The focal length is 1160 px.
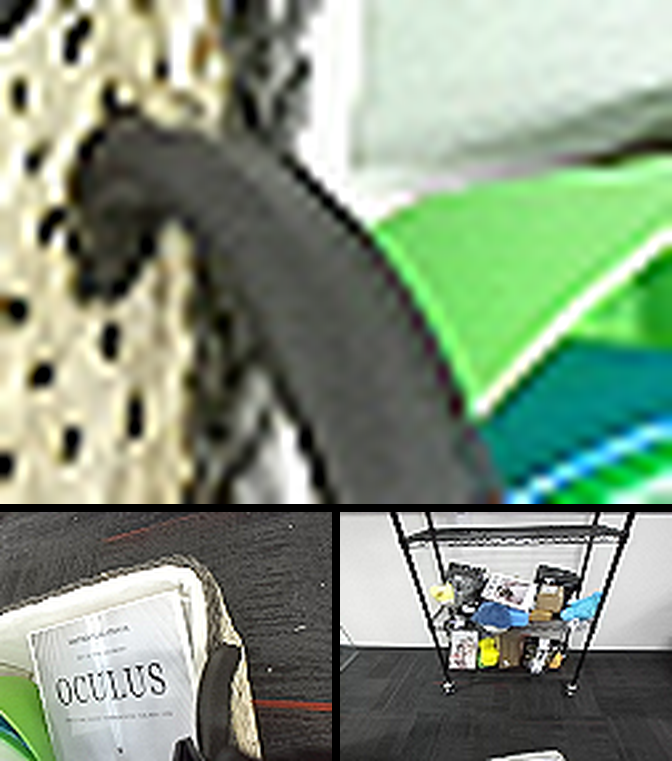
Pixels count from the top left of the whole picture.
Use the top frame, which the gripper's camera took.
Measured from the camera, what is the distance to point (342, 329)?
0.101 m

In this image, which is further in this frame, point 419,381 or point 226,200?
point 226,200

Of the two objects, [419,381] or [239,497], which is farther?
[239,497]

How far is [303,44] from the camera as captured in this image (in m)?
0.156

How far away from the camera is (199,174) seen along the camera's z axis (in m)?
0.127

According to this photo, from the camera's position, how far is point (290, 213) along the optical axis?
0.376 ft

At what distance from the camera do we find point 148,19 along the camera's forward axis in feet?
0.616

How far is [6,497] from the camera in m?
0.206

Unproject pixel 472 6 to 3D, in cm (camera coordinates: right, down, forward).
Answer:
(2.8, -5.3, 26.2)

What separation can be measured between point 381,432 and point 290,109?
0.070 meters

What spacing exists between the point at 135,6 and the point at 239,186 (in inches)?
3.33

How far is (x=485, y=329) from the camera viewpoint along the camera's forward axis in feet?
0.537

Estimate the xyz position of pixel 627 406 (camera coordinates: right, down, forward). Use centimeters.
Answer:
(4.6, 2.5, 19.9)

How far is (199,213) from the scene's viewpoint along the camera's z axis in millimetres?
123

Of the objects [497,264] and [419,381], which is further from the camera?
[497,264]

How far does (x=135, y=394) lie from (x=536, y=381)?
0.077 meters

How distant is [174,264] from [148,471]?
2.9 centimetres
